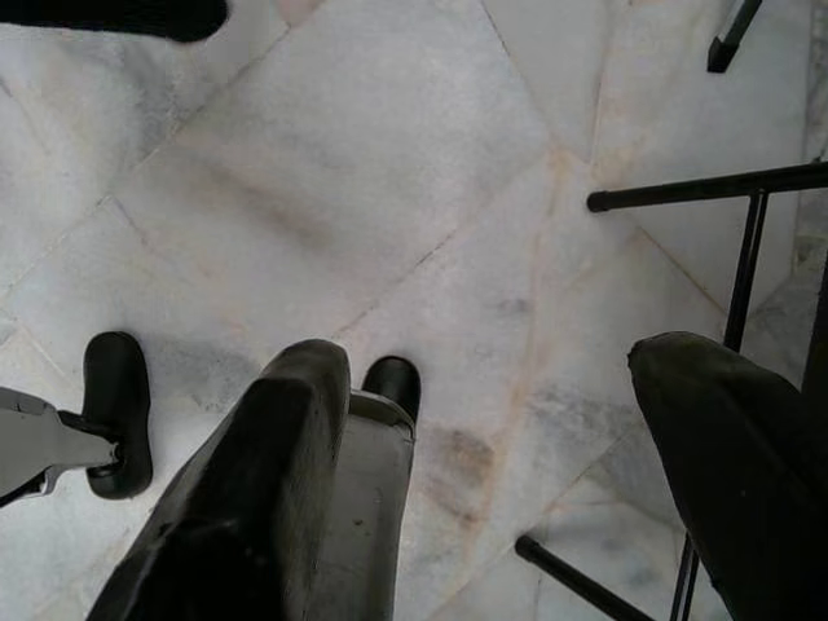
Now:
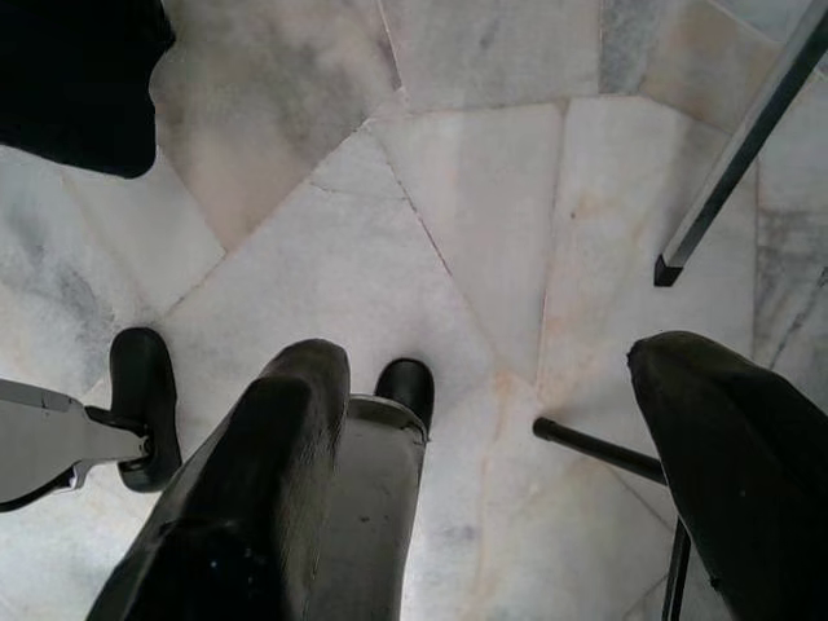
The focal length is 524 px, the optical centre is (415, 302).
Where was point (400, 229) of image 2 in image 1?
[465, 9]
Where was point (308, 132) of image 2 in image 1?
out of view
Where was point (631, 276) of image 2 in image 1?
[686, 61]
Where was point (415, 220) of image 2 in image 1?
[481, 1]
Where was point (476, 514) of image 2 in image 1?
[529, 288]
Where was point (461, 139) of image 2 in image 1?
out of view
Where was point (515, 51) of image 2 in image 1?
out of view
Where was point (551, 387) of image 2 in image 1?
[606, 165]
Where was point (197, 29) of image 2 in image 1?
out of view
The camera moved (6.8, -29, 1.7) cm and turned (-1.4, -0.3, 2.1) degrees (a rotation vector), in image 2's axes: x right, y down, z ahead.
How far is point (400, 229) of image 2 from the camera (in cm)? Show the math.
Same point in image 1: (465, 9)
Lens distortion: small
With the camera's turn undone = (465, 9) rotated by (1.4, 0.3, -2.1) degrees = (457, -10)
Disparity in y = -10 - 229 = -239 px
Pixels from centre = -10 - 302 = -312 px
Depth = (focal length * move down - pixels from centre * move ahead) / disparity = (524 * (-29) - (-312) * 1.7) / (-239) = (-15196 - (-530.4)) / (-239) = -14665.6 / (-239) = 61.4 cm
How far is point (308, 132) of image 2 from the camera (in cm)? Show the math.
Same point in image 1: out of view, so can't triangulate
Depth by eye ~ 60.9 cm
